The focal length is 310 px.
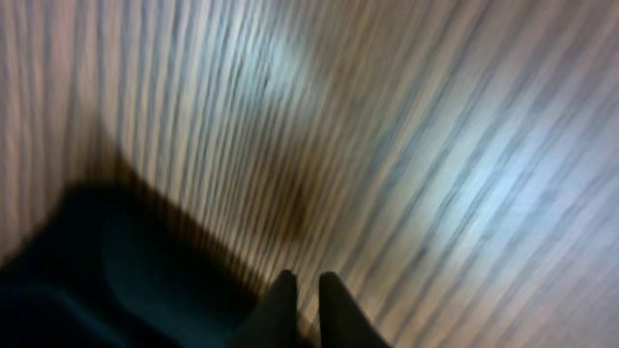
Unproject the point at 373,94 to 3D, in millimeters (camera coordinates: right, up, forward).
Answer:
(20, 23, 92)

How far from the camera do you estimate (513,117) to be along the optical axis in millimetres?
92

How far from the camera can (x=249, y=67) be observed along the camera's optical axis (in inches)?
3.64

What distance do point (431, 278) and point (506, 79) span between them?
0.240ft

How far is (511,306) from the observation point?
4.70 inches

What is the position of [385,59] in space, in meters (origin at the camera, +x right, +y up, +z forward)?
(0.022, 0.032, 0.088)

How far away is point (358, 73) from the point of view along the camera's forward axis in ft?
0.297

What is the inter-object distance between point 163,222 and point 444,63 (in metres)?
0.109

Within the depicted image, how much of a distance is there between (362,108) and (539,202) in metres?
0.066

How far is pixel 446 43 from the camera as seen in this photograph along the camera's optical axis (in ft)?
0.280

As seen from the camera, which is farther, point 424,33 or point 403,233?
point 403,233

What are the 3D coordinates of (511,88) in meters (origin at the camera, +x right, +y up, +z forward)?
(0.058, 0.024, 0.088)

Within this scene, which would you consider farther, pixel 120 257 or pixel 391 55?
pixel 120 257

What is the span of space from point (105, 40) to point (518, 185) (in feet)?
0.444

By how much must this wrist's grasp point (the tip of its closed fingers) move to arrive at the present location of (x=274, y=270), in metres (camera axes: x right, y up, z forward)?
(-0.012, -0.003, 0.027)

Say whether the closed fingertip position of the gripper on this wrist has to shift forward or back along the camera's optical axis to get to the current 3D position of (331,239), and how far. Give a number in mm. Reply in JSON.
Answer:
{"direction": "forward", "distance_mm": 19}

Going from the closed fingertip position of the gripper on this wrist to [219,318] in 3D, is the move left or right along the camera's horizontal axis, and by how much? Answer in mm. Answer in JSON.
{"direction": "left", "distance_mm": 34}

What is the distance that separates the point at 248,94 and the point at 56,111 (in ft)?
0.216

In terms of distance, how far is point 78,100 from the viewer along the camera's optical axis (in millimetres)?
101

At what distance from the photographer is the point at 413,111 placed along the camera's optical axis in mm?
93

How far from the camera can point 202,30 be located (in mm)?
89

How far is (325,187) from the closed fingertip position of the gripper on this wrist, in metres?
0.033

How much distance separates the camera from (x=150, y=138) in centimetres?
10.4

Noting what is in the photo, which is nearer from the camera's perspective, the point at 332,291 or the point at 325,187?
the point at 332,291
